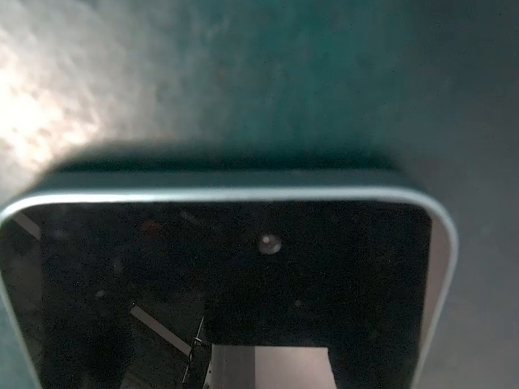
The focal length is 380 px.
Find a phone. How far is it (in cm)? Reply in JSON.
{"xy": [225, 308], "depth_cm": 6.9}
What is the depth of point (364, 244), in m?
0.061
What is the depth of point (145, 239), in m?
0.062
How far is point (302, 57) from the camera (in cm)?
5.6
